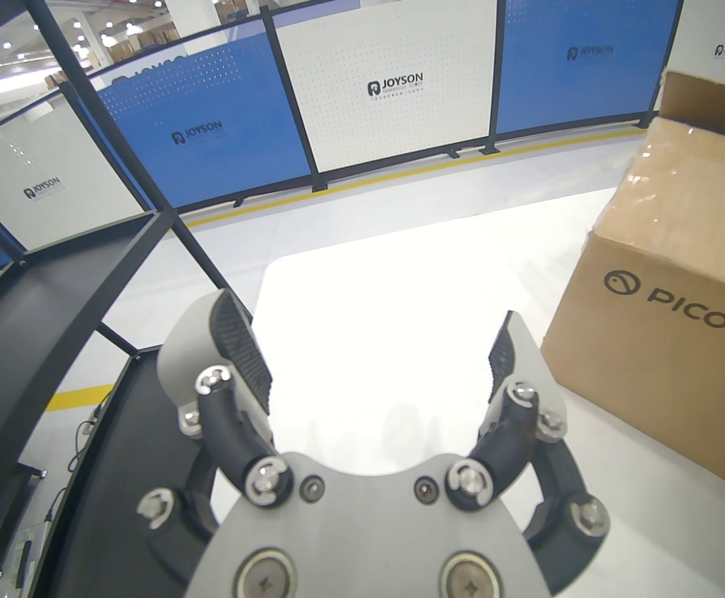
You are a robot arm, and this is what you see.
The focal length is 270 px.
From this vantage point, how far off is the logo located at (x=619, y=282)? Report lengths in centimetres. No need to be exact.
The camera is 16 cm from the logo located at (x=619, y=282).

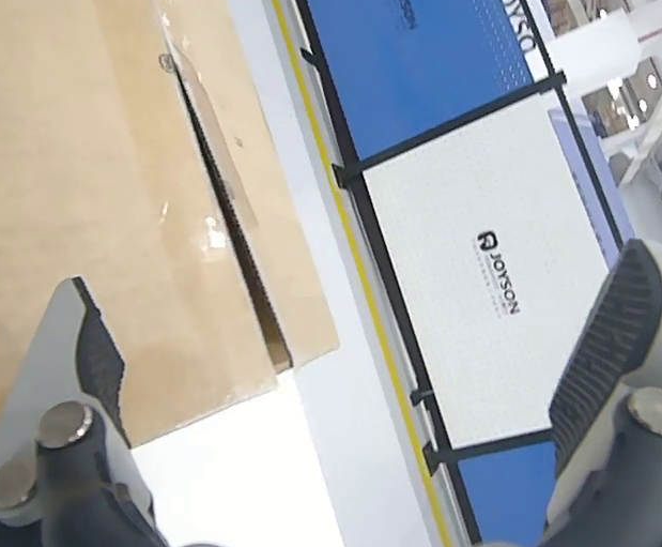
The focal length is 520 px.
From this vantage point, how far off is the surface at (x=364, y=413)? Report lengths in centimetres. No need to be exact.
The camera is 206 cm from the surface at (x=364, y=413).

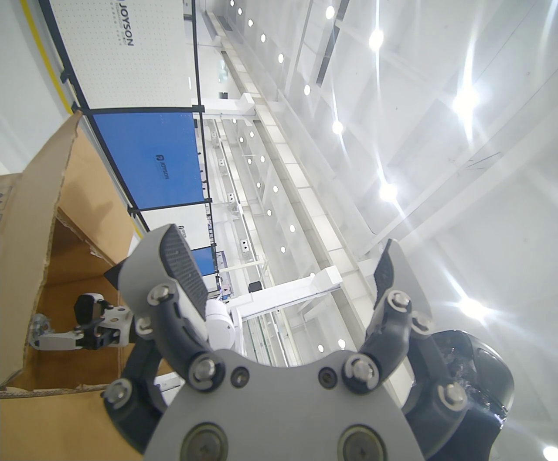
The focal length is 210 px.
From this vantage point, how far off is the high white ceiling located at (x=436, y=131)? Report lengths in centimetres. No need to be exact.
The camera is 367 cm from the high white ceiling located at (x=436, y=131).

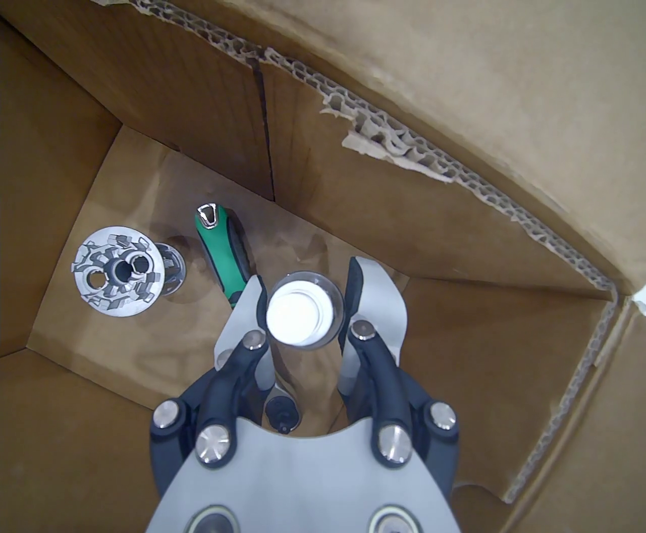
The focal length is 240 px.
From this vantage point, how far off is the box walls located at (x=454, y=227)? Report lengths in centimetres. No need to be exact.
The camera is 10 cm from the box walls located at (x=454, y=227).

